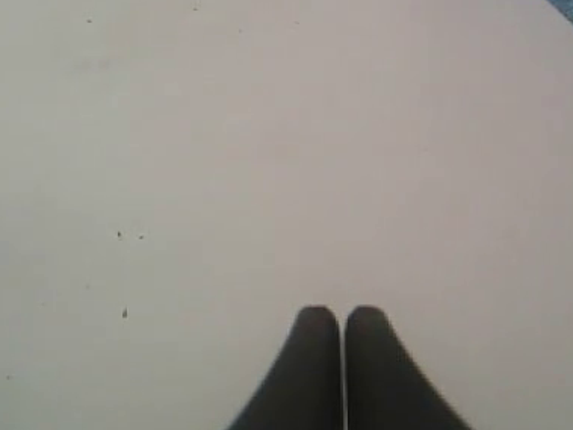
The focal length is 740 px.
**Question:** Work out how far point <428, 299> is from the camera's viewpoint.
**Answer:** Around 0.362 metres.

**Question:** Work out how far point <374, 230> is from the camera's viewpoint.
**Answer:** Around 0.403 metres.

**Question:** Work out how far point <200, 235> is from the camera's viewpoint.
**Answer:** Around 0.410 metres.

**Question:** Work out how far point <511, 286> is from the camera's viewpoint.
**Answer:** Around 0.365 metres.

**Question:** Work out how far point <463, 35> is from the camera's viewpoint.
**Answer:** Around 0.577 metres.

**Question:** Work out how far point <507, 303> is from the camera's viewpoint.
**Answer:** Around 0.356 metres.

